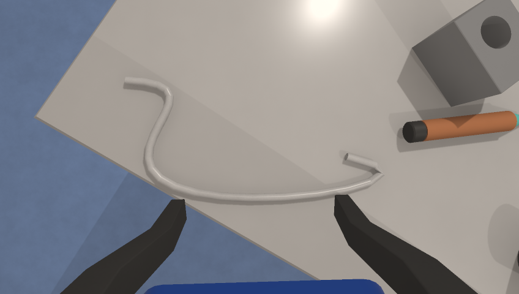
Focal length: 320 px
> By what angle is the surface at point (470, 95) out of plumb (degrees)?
~0°.
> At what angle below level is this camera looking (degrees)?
~82°.
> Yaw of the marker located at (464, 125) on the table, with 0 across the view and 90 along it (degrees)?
~7°.
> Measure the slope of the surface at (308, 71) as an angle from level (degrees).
~0°.
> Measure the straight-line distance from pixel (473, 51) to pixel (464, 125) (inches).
~2.4 inches.
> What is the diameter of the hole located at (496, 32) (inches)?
~1.0 inches.
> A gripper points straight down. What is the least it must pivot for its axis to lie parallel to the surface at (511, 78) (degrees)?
~90°.
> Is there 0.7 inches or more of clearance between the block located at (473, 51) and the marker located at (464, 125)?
No.
